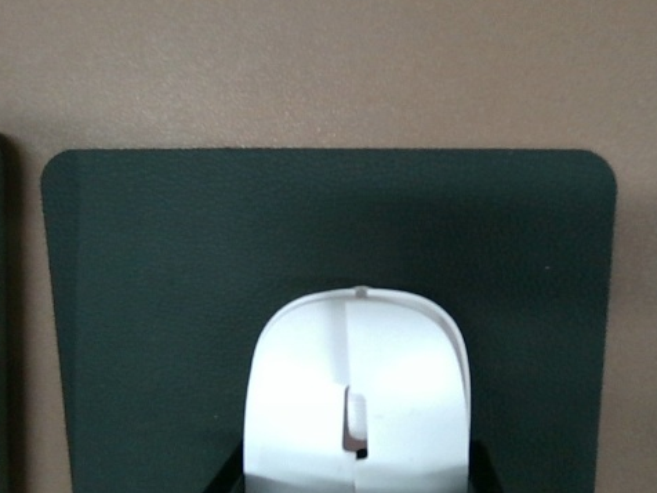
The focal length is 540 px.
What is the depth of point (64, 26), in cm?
14.2
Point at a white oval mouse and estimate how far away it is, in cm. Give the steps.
Location: (358, 416)
Edge pixels: (243, 448), (467, 448)
Span in the image = 467 - 243 = 224 px
True span ≈ 5.5 cm
Depth = focal length * true span / span in the image = 540 * 5.5 / 224 = 13.3 cm
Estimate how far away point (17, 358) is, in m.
0.156
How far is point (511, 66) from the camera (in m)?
0.141
